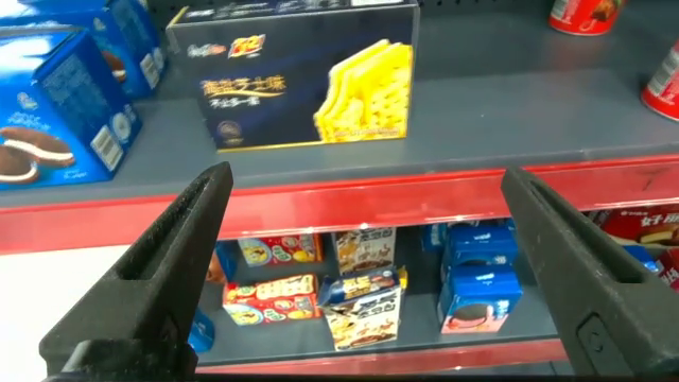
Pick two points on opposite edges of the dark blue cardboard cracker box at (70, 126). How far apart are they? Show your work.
Real size ≈ 11.7 cm
Opposite edges: (70, 28), (70, 183)
Apparent size = 183 − 28 = 155 px
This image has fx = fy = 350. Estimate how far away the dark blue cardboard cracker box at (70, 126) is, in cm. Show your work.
Depth = focal length × real size / apparent size = 350 × 11.7 / 155 = 26.4 cm
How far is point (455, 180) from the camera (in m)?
0.27
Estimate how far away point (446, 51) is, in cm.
39.0
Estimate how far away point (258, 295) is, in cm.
55.9
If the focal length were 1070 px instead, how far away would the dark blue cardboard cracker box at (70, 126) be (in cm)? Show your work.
Depth = focal length × real size / apparent size = 1070 × 11.7 / 155 = 80.8 cm
